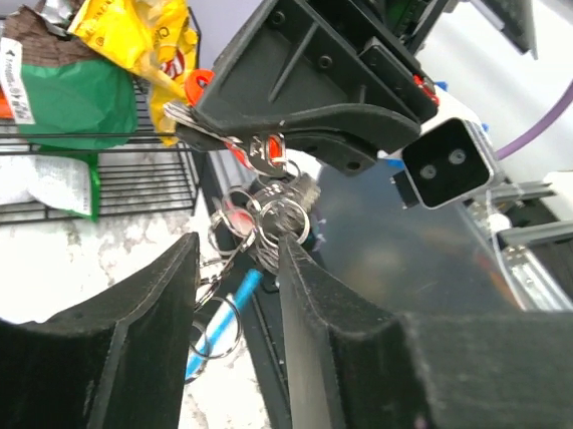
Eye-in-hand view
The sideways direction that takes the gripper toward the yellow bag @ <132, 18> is left.
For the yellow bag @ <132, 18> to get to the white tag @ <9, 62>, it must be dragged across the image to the left.
